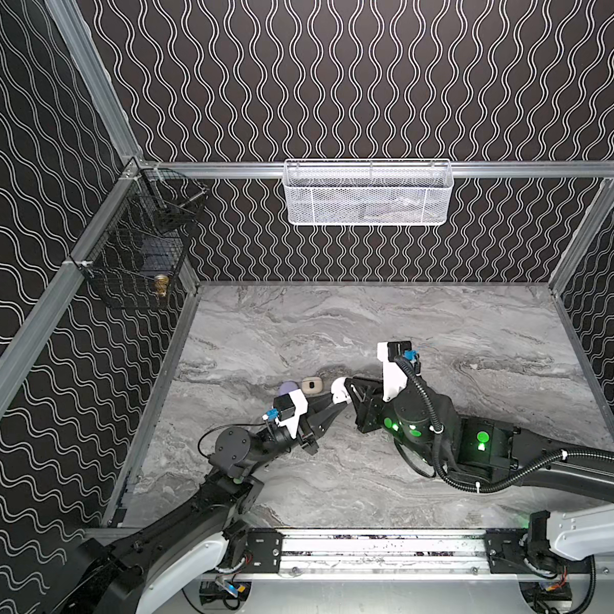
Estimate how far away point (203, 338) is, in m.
1.098
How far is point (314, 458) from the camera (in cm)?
88.2
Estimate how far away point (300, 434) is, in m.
0.644
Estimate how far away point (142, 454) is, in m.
0.910
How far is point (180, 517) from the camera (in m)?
0.537
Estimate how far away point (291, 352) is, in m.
1.070
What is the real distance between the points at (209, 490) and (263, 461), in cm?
9.2
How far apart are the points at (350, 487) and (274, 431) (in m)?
0.283
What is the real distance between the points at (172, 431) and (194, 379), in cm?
14.3
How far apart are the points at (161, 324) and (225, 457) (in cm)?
64.8
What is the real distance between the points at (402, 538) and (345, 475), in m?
0.172
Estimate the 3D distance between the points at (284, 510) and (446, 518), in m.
0.344
